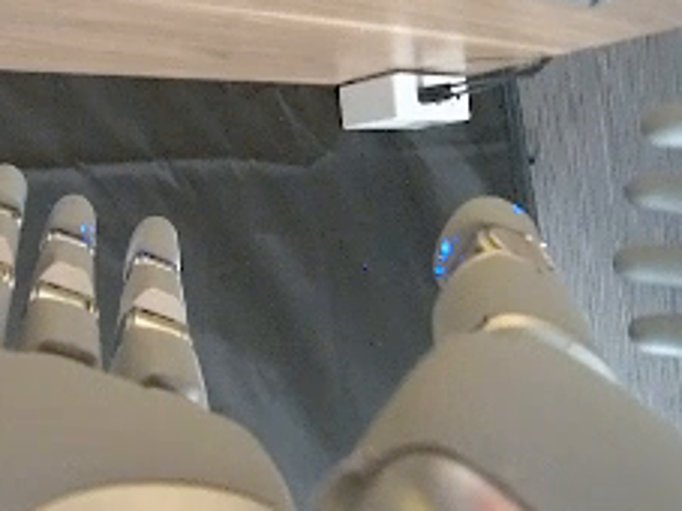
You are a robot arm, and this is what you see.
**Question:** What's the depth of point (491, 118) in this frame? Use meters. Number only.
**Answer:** 0.975

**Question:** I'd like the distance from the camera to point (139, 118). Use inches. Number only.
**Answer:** 21.1

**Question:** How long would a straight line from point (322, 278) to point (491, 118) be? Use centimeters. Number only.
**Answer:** 38.6

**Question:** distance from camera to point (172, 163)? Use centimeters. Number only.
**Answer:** 56.2

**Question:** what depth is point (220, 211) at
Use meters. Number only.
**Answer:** 0.604

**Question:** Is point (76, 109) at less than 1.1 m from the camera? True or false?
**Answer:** true

